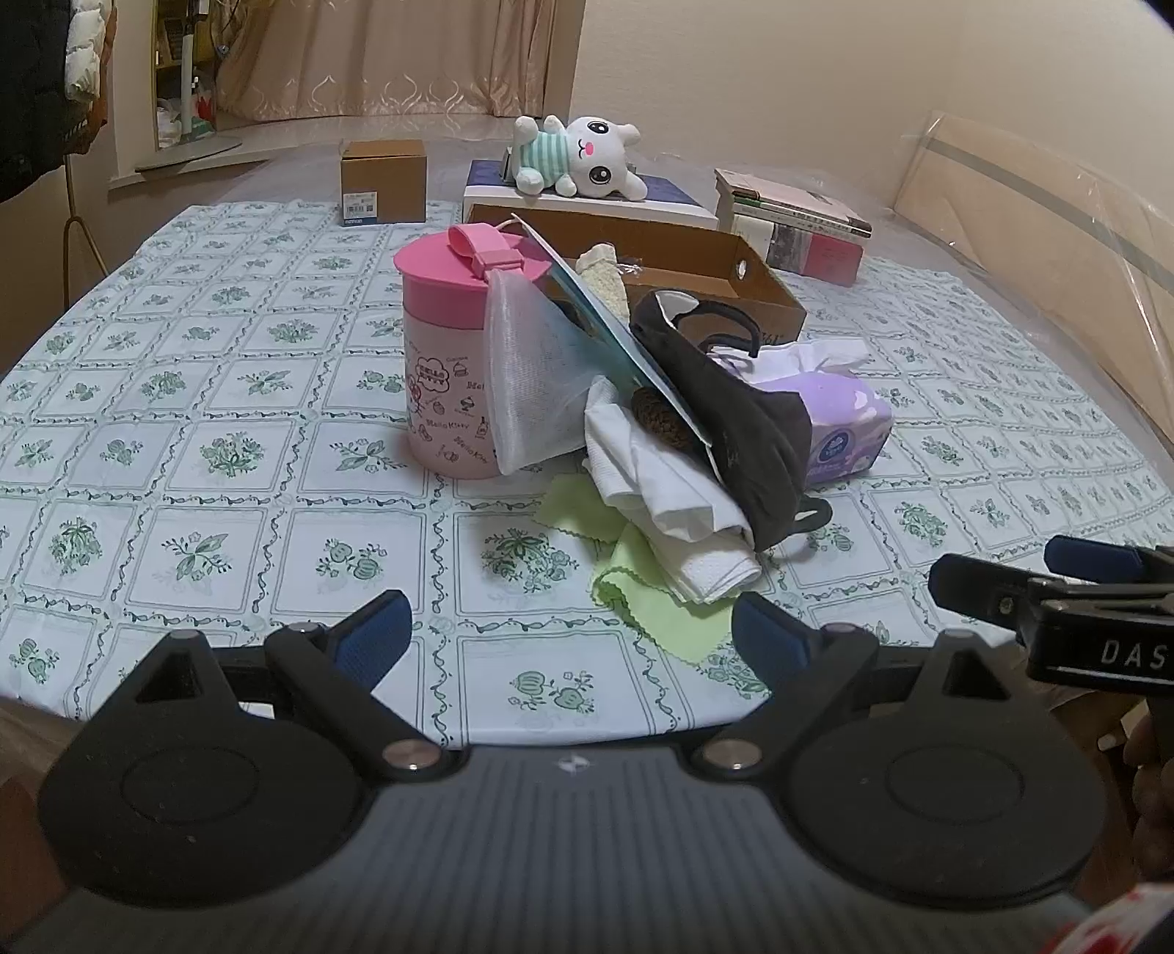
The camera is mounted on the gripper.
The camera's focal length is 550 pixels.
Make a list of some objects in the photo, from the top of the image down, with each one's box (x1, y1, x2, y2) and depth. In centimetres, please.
1. beige curtain: [217, 0, 555, 121]; 152.9 cm
2. white plush toy: [509, 115, 648, 201]; 64.5 cm
3. small closed cardboard box: [340, 140, 427, 225]; 65.2 cm
4. book: [462, 160, 718, 230]; 73.1 cm
5. book: [715, 170, 872, 244]; 70.5 cm
6. open brown cardboard box: [468, 205, 806, 344]; 64.8 cm
7. book: [732, 214, 864, 287]; 74.1 cm
8. pink canister: [394, 223, 550, 479]; 26.7 cm
9. white towel: [575, 243, 630, 323]; 38.6 cm
10. translucent plastic bag: [486, 270, 610, 474]; 27.5 cm
11. black fabric bag: [631, 290, 831, 551]; 26.7 cm
12. purple tissue pack: [756, 371, 893, 487]; 34.3 cm
13. white towel: [585, 377, 762, 603]; 28.5 cm
14. green cloth: [536, 475, 734, 663]; 28.6 cm

